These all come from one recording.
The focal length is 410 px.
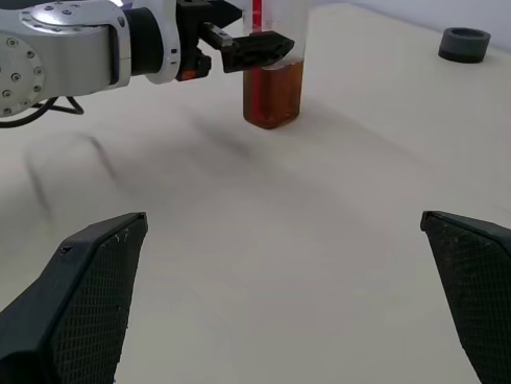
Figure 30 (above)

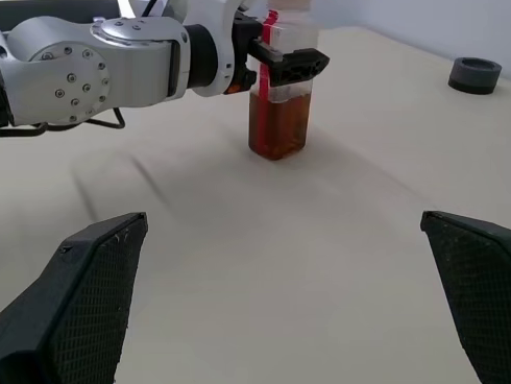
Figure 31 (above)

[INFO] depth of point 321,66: 36.7 cm
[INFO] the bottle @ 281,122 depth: 38.1 cm
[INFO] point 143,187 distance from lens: 35.8 cm
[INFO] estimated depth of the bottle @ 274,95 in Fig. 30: 39.5 cm
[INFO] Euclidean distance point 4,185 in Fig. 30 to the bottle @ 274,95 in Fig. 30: 25.3 cm
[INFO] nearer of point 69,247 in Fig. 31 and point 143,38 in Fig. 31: point 69,247 in Fig. 31
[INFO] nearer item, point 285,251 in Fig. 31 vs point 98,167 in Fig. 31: point 285,251 in Fig. 31
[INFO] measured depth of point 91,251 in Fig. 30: 7.3 cm
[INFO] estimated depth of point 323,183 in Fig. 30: 34.9 cm
